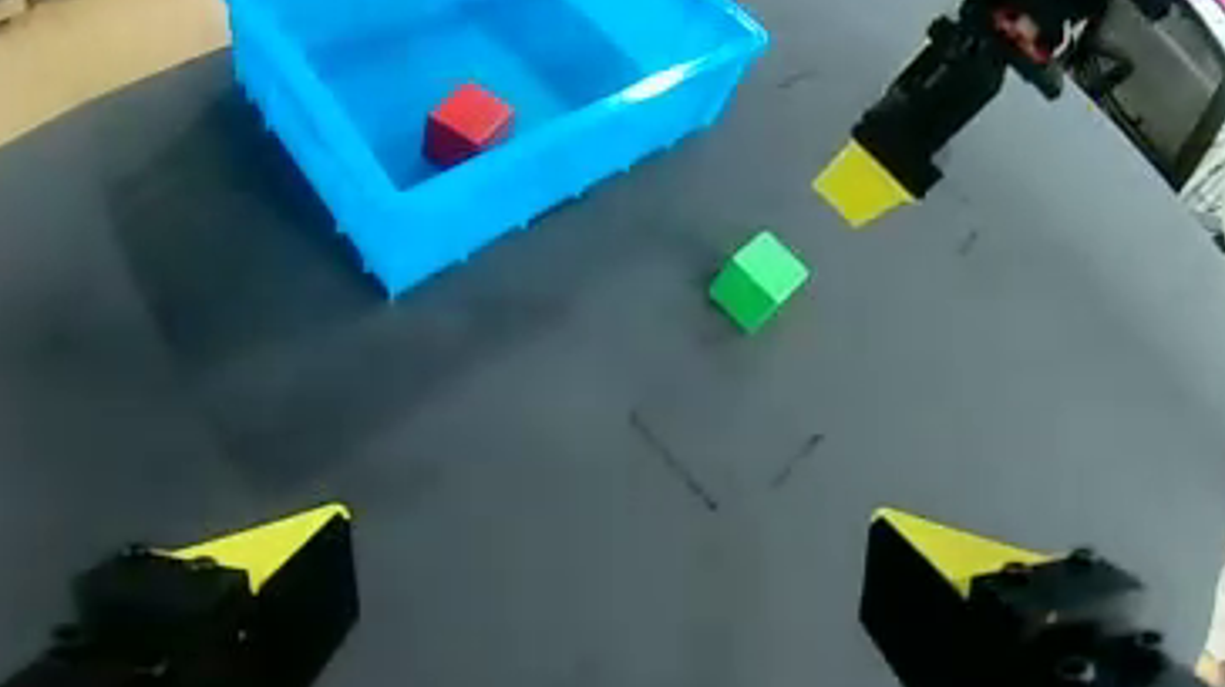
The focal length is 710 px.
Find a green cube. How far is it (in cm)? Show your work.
Position in the image: (758, 277)
Edge pixels: (726, 312), (787, 250)
Apparent size = sqrt((787 - 726)**2 + (312 - 250)**2) = 87 px
True size ~ 4.1 cm
Depth = focal length * true size / apparent size = 710 * 4.1 / 87 = 33.5 cm
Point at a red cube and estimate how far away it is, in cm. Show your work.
Position in the image: (466, 119)
Edge pixels: (429, 160), (494, 96)
Apparent size = sqrt((494 - 429)**2 + (160 - 96)**2) = 91 px
True size ~ 4.2 cm
Depth = focal length * true size / apparent size = 710 * 4.2 / 91 = 32.8 cm
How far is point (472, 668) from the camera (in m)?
0.214
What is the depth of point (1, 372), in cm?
21.0
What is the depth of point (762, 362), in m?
0.324
